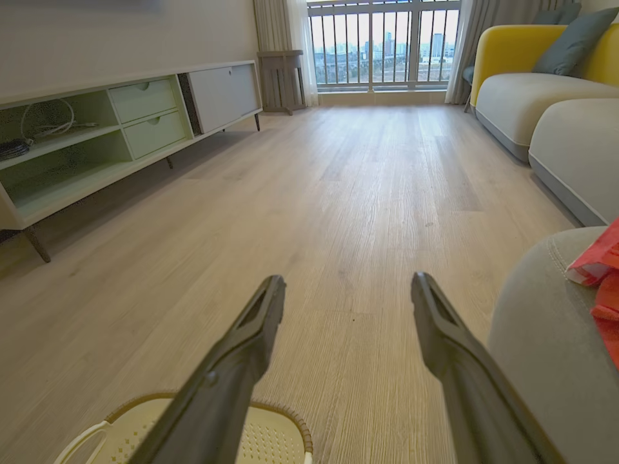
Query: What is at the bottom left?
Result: A cream basket
Query: If you measured straight from the basket at 268,435 to the surface at 558,66 with a ruler, what would you get (m)?
Result: 2.66 meters.
Query: Pick the nearer of the basket at 268,435 and the low pale cabinet at 61,142.
Result: The basket.
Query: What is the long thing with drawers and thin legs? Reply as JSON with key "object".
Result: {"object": "low cabinet"}
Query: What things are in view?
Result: Low cabinet, sofa, cushions, basket, window, curtains, small table, gripper
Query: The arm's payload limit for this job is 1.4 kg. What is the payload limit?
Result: The payload limit is 1.4 kg.
